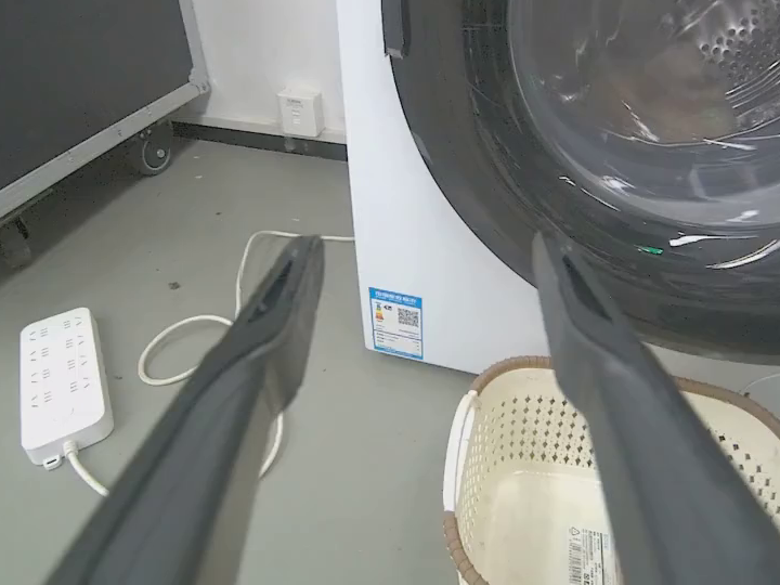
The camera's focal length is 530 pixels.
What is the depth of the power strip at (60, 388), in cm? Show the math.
Physical span ≈ 10.5 cm
Edges: (21, 396), (105, 381)
Span in the image = √((105 - 21)² + (396 - 381)²) = 85 px
Depth = focal length · physical span / span in the image = 530 · 10.5 / 85 = 65.5 cm
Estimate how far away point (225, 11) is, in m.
1.130
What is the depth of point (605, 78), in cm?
46.5
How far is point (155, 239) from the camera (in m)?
0.988
